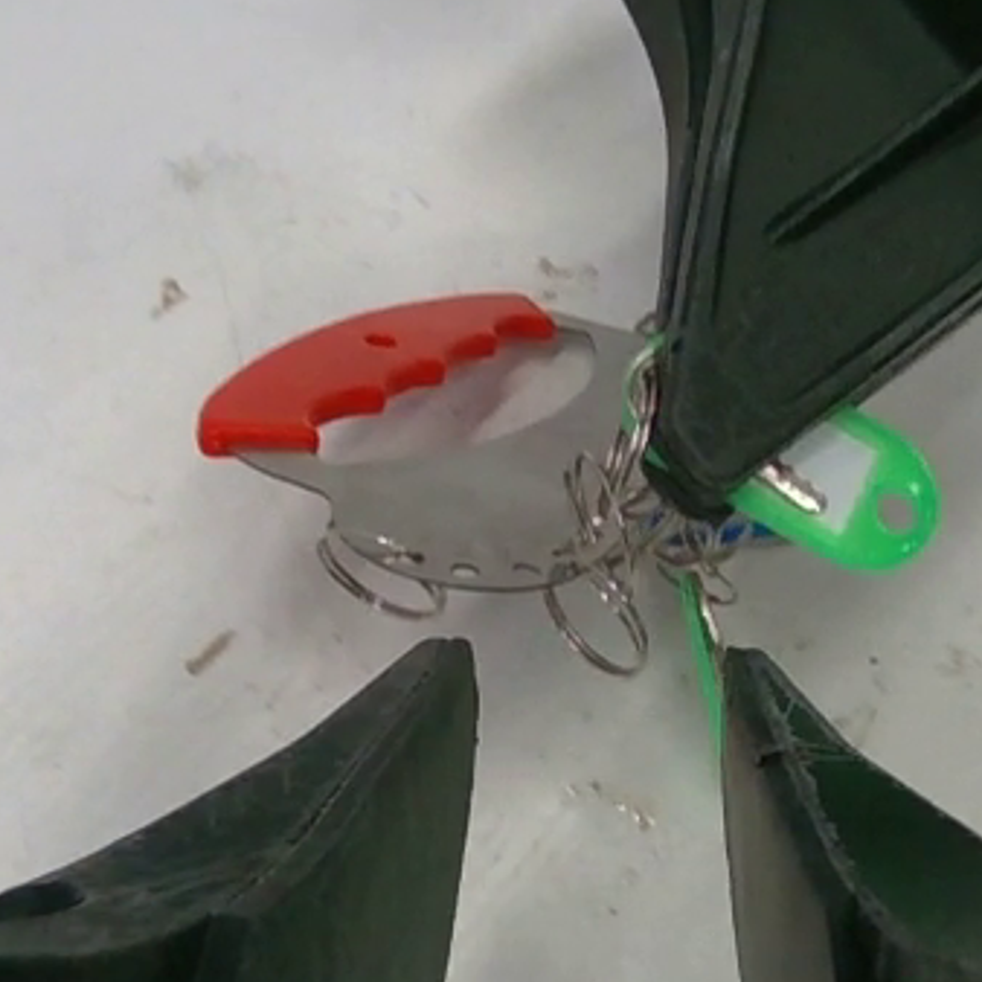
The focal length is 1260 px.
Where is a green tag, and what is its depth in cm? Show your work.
Position in the image: (838, 498)
Edge pixels: (812, 550), (883, 426)
Size in pixels = sqrt((883 - 812)**2 + (550 - 426)**2) = 143 px
True size ~ 2.1 cm
Depth = focal length * true size / size in pixels = 1260 * 2.1 / 143 = 18.5 cm
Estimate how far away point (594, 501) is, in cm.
19.5
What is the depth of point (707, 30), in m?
0.203
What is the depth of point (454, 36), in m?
0.347
